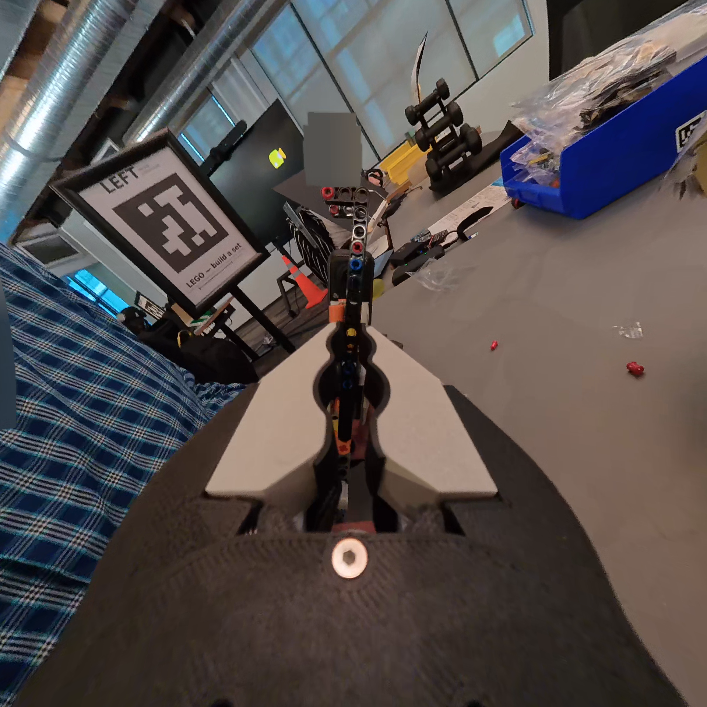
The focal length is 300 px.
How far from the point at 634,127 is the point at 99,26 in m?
3.67

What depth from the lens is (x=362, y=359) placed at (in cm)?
12.8

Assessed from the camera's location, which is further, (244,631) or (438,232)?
(438,232)

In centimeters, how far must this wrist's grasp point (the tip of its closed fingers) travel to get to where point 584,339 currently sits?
25.1

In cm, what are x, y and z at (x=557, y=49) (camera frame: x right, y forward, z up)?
(71.9, 104.4, 107.1)

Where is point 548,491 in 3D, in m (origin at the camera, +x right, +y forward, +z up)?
(0.042, 0.064, -0.030)

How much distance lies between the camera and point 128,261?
15.116 feet

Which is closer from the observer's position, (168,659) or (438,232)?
(168,659)

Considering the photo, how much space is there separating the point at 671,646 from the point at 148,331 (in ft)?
5.91

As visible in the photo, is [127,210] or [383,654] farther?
[127,210]

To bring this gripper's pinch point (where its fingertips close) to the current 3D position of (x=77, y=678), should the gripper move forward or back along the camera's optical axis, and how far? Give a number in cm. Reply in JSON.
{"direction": "back", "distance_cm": 11.4}

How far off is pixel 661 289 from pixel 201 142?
220.69 inches

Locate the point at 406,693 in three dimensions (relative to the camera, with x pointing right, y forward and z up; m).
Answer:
(0.007, 0.037, -0.042)

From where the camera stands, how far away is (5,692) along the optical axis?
13.9 cm

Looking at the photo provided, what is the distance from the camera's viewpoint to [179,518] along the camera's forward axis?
0.192 ft

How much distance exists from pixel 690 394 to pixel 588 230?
28.7cm

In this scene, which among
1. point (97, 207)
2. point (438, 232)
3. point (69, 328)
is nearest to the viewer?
point (69, 328)

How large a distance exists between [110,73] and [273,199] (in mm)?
1620

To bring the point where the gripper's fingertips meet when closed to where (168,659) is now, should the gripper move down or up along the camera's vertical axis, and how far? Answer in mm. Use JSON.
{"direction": "down", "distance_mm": 55}

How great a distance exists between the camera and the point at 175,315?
5.386 feet

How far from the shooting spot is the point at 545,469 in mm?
221

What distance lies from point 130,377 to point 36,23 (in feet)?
13.23

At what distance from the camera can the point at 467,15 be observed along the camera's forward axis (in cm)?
359.7

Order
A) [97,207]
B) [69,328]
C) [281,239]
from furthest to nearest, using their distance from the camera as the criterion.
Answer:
[281,239]
[97,207]
[69,328]

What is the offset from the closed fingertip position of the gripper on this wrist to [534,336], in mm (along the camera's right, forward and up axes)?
(195, 167, 3)

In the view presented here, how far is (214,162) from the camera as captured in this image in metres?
3.20

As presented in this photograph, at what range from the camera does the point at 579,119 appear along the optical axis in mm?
384
